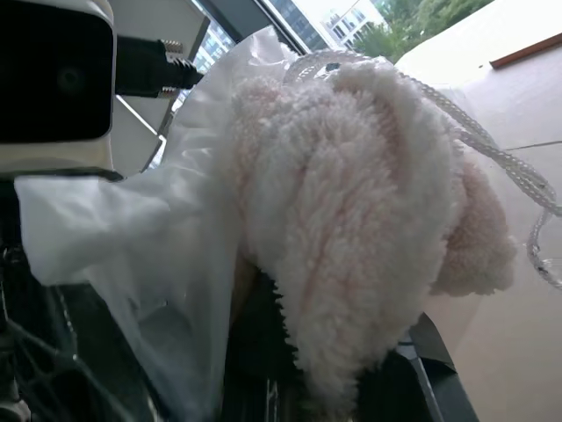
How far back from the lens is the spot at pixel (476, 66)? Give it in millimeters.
Roughly 466 millimeters.
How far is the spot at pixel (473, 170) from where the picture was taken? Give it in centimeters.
It's roughly 6.6 centimeters from the lens.
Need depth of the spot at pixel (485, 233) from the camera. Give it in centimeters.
Depth: 6.4 centimeters.
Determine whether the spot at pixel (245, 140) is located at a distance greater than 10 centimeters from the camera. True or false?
False
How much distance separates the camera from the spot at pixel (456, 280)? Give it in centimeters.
Maybe 6.5 centimeters.
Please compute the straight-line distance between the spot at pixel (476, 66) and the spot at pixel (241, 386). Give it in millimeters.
Best guess: 554 millimeters.
